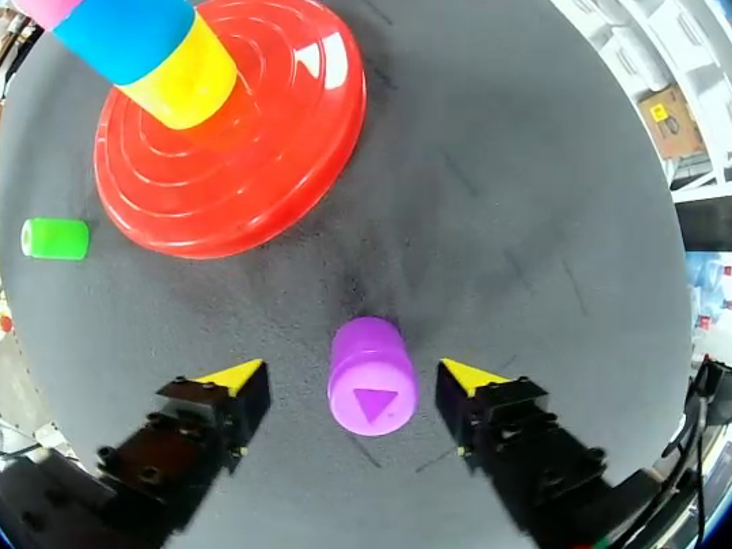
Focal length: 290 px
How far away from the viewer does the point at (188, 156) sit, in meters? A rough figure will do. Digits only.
0.11
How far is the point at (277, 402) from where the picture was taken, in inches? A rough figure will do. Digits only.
5
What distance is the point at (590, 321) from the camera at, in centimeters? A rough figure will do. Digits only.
14
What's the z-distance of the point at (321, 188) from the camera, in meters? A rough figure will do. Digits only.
0.13
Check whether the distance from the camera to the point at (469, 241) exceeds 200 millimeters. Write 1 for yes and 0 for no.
0
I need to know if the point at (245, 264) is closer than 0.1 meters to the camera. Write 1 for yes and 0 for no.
0
